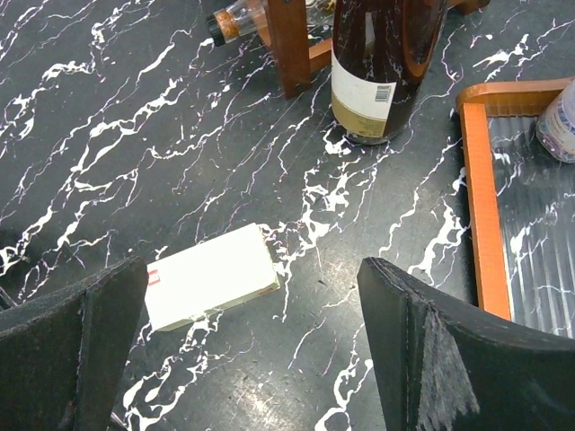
Suppose the lens faces north horizontally: is the wine bottle at pixel (x=385, y=29) more to the east or west of the image centre? Answer: east
If the camera turned away from the wine bottle at pixel (x=385, y=29) by mistake, from which edge of the view would the wine bottle at pixel (x=385, y=29) leave, left or right? Answer: right
